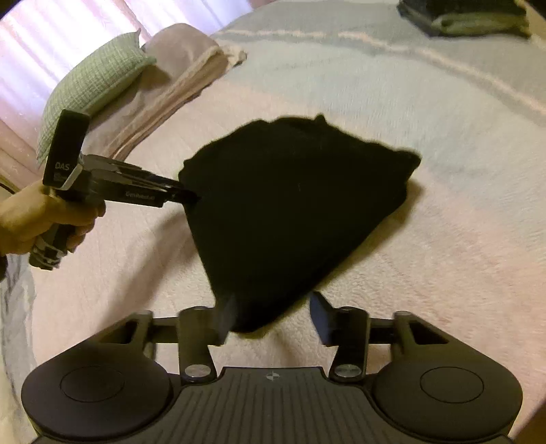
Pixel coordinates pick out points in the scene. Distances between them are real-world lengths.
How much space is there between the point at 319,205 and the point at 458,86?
290 millimetres

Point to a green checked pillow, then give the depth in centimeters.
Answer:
(91,81), 43.8 centimeters

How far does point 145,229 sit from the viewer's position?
12.96 inches

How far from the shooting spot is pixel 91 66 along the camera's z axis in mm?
450

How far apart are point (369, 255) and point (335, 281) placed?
0.118ft

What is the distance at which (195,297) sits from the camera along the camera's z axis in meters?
0.240

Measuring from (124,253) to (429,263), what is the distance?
36.9cm

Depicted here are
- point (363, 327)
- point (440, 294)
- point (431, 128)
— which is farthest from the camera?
point (431, 128)

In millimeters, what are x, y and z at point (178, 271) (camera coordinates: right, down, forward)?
(-99, 39, 270)

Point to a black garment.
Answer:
(290, 212)

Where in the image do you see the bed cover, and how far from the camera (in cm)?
[426,246], 18.4 cm

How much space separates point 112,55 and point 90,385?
0.752 metres

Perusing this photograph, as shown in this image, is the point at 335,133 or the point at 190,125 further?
the point at 190,125

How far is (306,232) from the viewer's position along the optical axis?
19.4 centimetres

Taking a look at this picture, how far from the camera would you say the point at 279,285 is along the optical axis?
184 mm

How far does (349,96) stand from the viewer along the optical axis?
293 mm

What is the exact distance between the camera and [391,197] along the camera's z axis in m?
0.189

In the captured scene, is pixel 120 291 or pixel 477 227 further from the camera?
pixel 120 291

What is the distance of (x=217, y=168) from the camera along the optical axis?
0.895 ft

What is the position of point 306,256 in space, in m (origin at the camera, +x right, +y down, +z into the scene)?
(0.028, 0.015, 0.186)
